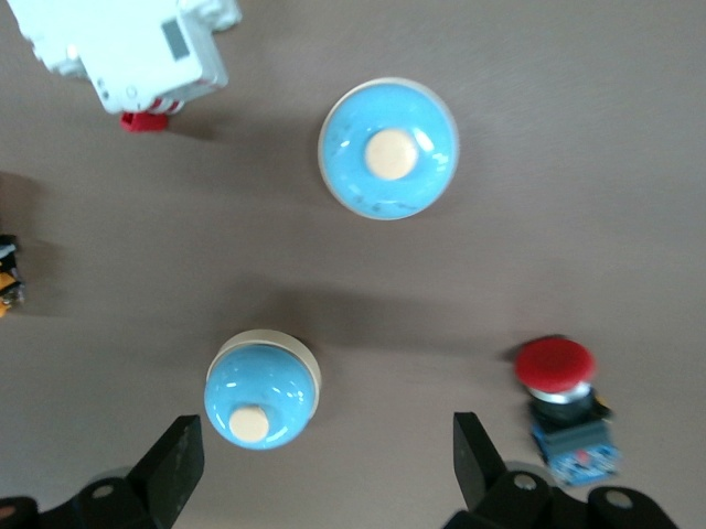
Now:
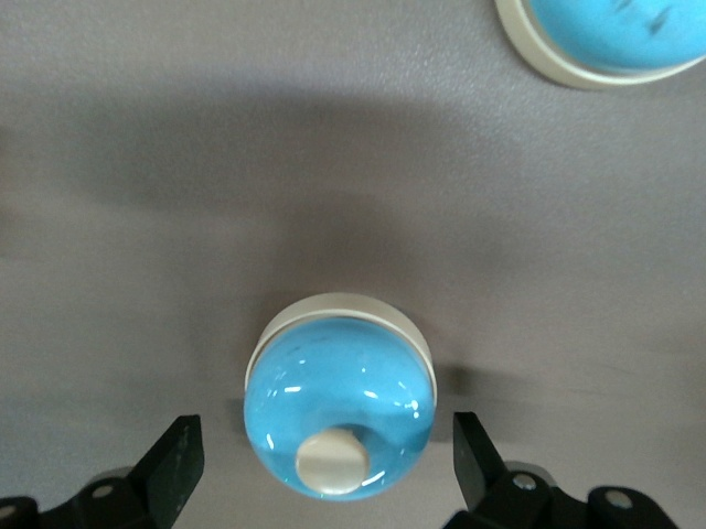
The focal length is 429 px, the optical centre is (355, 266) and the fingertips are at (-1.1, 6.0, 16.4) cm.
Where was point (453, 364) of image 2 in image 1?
[333, 370]
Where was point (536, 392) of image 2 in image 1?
[382, 384]
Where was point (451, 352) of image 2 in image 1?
[331, 362]
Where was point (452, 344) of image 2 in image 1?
[331, 358]
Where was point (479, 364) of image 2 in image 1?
[345, 369]
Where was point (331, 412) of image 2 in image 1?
[250, 397]
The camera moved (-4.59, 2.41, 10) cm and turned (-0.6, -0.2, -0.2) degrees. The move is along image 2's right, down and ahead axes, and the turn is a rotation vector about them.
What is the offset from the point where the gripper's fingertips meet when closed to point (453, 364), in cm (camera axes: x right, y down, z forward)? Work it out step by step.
Same point in image 1: (333, 370)
Lens distortion: small
With the camera's turn undone = (333, 370) rotated by (0.6, 0.2, 0.2) degrees = (334, 365)
Shift in x = 334 − 453 = -119 px
Pixels from centre = 334 − 355 = -21 px
Depth = (focal length × move right − pixels from centre × move ahead) / shift = (429 × (-4.59) − (-21) × 10) / (-119) = (-1969.11 − (-210)) / (-119) = -1759.11 / (-119) = 14.8 cm
Right of the camera = (x − centre x) × depth / focal length = (453 − 355) × 14.8 / 429 = 3.4 cm
Down from the camera = (y − centre y) × depth / focal length = (364 − 266) × 14.8 / 429 = 3.4 cm
From the fingertips = (right, down, depth) − fingertips = (3.4, 3.4, 14.8) − (-1.1, 6.0, 16.4) = (4.5, -2.6, -1.6) cm
Between the fingers? no
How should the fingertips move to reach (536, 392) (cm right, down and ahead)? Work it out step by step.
Same point in image 1: (382, 384)
Lens distortion: small
With the camera's turn undone = (382, 384) rotated by (0.6, 0.2, 0.2) degrees = (383, 379)
Shift in x = 383 − 536 = -153 px
Pixels from centre = 383 − 355 = 28 px
Depth = (focal length × move right − pixels from centre × move ahead) / shift = (429 × (-4.59) − 28 × 10) / (-153) = (-1969.11 − 280) / (-153) = -2249.11 / (-153) = 14.7 cm
Right of the camera = (x − centre x) × depth / focal length = (536 − 355) × 14.7 / 429 = 6.2 cm
Down from the camera = (y − centre y) × depth / focal length = (392 − 266) × 14.7 / 429 = 4.3 cm
From the fingertips = (right, down, depth) − fingertips = (6.2, 4.3, 14.7) − (-1.1, 6.0, 16.4) = (7.3, -1.7, -1.7) cm
Between the fingers? no
